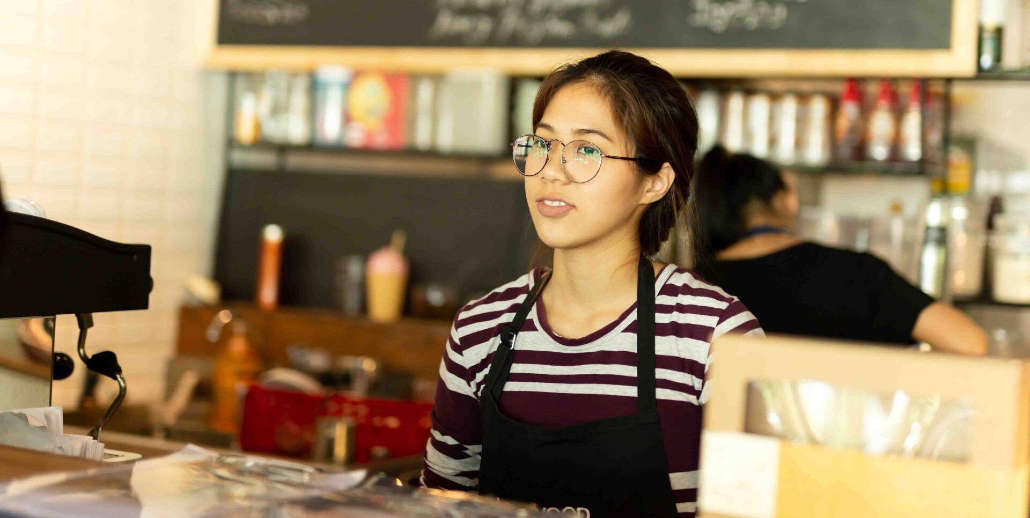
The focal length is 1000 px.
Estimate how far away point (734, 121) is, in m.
3.152
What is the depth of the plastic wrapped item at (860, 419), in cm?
86.4
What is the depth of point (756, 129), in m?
3.127
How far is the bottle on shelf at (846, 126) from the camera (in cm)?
304.5
